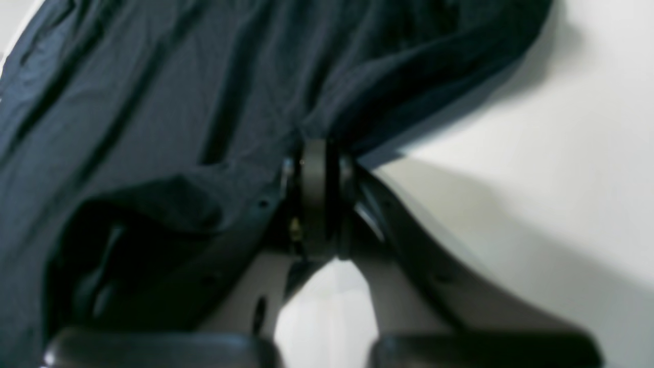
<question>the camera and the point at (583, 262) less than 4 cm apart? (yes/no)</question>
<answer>No.</answer>
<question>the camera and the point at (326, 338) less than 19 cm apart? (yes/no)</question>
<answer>Yes.</answer>
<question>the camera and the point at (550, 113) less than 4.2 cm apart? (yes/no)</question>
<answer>No.</answer>
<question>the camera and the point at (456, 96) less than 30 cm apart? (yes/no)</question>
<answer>Yes.</answer>
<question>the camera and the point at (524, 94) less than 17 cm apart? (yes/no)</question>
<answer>Yes.</answer>
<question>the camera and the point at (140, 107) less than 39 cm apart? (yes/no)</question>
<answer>Yes.</answer>
